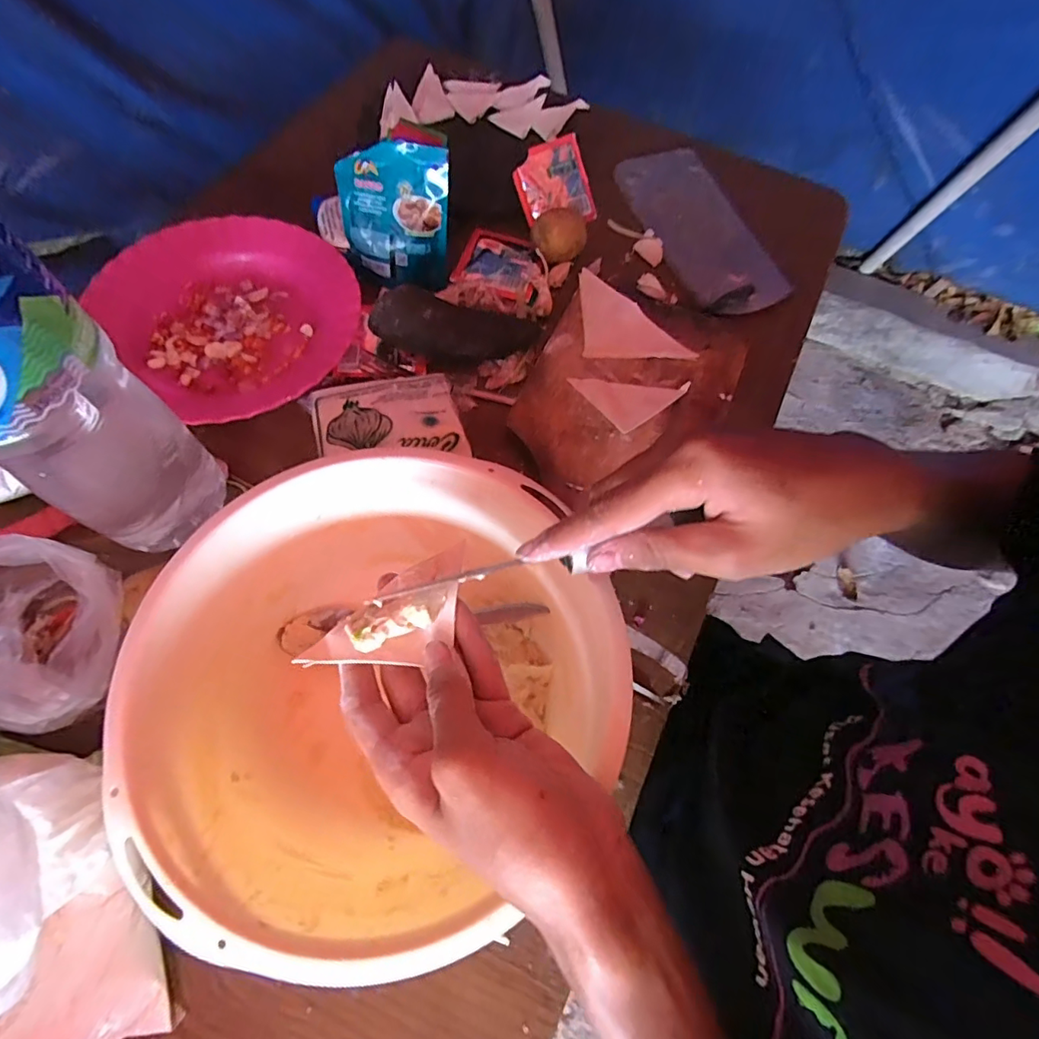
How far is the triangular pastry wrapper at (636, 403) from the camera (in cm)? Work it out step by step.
Endpoints: (568, 382), (689, 386)
True span: about 10.3 cm
Span in the image = sqrt((689 - 568)^2 + (386 - 382)^2) = 121 px
Focal length: about 530 px
Depth = focal length * true span / span in the image = 530 * 10.3 / 121 = 45.1 cm
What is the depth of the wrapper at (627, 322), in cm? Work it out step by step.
Endpoints: (578, 274), (697, 358)
True span: about 13.0 cm
Span in the image = sqrt((697 - 578)^2 + (358 - 274)^2) = 146 px
Depth = focal length * true span / span in the image = 530 * 13.0 / 146 = 47.2 cm
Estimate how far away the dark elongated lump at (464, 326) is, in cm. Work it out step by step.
Endpoints: (375, 302), (533, 347)
True span: about 14.0 cm
Span in the image = sqrt((533 - 375)^2 + (347 - 302)^2) = 164 px
Depth = focal length * true span / span in the image = 530 * 14.0 / 164 = 45.2 cm
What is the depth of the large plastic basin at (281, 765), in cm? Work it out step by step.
Endpoints: (365, 452), (365, 987)
True span: about 30.9 cm
Span in the image = 987 - 452 = 535 px
Depth = focal length * true span / span in the image = 530 * 30.9 / 535 = 30.6 cm
